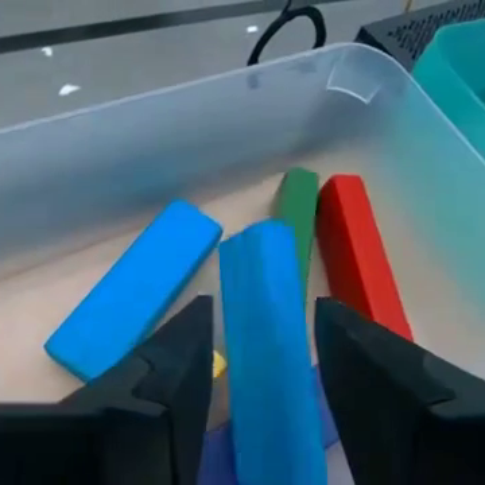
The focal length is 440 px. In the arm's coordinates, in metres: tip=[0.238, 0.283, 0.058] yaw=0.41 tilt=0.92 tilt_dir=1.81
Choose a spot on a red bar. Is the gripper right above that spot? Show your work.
Red bar: pixel (361, 271)
Where the gripper would land: (250, 339)
Gap right in the picture ≈ 0.053 m
Gap up in the picture ≈ 0.039 m
Picture right, in the arm's axes = (cos(yaw), sin(yaw)) = (cos(0.41), sin(0.41)) = (0.917, 0.399)
Picture up, in the arm's axes = (-sin(yaw), cos(yaw)) = (-0.399, 0.917)
Move = gap right × picture right + gap up × picture up = 0.053 × (0.917, 0.399) + 0.039 × (-0.399, 0.917) = (0.033, 0.057) m
New position = tip + move = (0.238, 0.283) + (0.033, 0.057) = (0.271, 0.340) m
Length of the move = √(0.033² + 0.057²) = 0.066 m
Lined up (within 0.02 m)? 0.066 ≥ 0.02, so no
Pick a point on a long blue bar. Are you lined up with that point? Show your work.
Long blue bar: pixel (263, 338)
Where the gripper would land: (250, 339)
Gap right in the picture ≈ 0.004 m
Gap up in the picture ≈ 0.001 m
Picture right, in the arm's axes = (cos(yaw), sin(yaw)) = (cos(0.41), sin(0.41)) = (0.917, 0.399)
Picture up, in the arm's axes = (-sin(yaw), cos(yaw)) = (-0.399, 0.917)
Move = gap right × picture right + gap up × picture up = 0.004 × (0.917, 0.399) + 0.001 × (-0.399, 0.917) = (0.003, 0.003) m
New position = tip + move = (0.238, 0.283) + (0.003, 0.003) = (0.241, 0.286) m
Length of the move = √(0.003² + 0.003²) = 0.004 m
Lined up (within 0.02 m)? 0.004 < 0.02, so yes
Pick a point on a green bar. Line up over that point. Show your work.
Green bar: pixel (297, 202)
Where the gripper would land: (250, 339)
Gap right in the picture ≈ 0.029 m
Gap up in the picture ≈ 0.069 m
Picture right, in the arm's axes = (cos(yaw), sin(yaw)) = (cos(0.41), sin(0.41)) = (0.917, 0.399)
Picture up, in the arm's axes = (-sin(yaw), cos(yaw)) = (-0.399, 0.917)
Move = gap right × picture right + gap up × picture up = 0.029 × (0.917, 0.399) + 0.069 × (-0.399, 0.917) = (-0.001, 0.075) m
New position = tip + move = (0.238, 0.283) + (-0.001, 0.075) = (0.237, 0.358) m
Length of the move = √((-0.001)² + 0.075²) = 0.075 m
Lined up to begin with (within 0.02 m)? 0.075 ≥ 0.02, so no
